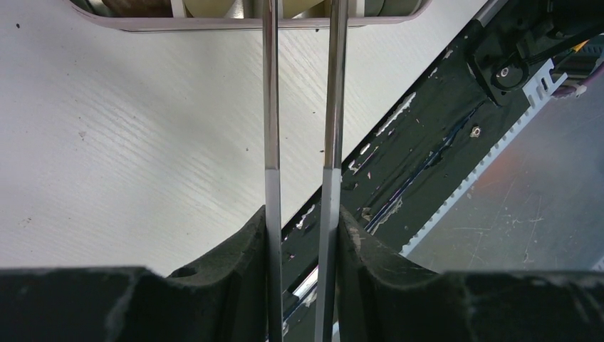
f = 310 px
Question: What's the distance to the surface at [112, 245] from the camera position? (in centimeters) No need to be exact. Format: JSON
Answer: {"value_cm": 21}

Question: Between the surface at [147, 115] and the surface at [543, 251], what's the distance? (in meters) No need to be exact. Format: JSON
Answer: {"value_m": 0.49}

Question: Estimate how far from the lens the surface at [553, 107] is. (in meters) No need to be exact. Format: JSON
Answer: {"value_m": 0.32}

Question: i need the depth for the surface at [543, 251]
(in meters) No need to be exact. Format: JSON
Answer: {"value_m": 0.41}

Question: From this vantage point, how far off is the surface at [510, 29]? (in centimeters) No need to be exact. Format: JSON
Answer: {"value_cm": 25}

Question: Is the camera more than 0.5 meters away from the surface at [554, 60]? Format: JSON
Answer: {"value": false}

